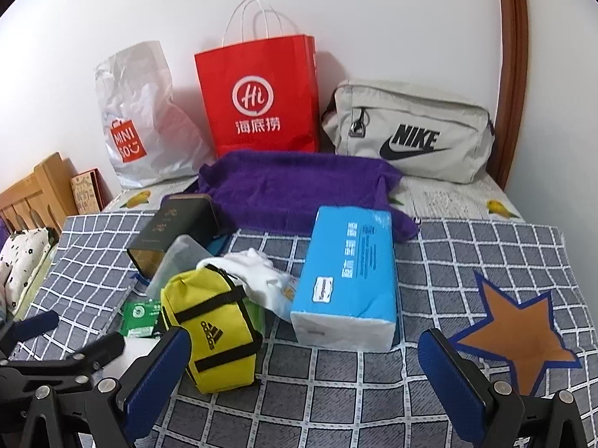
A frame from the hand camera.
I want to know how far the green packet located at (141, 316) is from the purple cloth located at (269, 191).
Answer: Just about 292mm.
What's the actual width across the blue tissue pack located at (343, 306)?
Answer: Probably around 85mm.
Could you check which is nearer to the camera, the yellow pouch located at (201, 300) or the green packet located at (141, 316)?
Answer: Going with the yellow pouch.
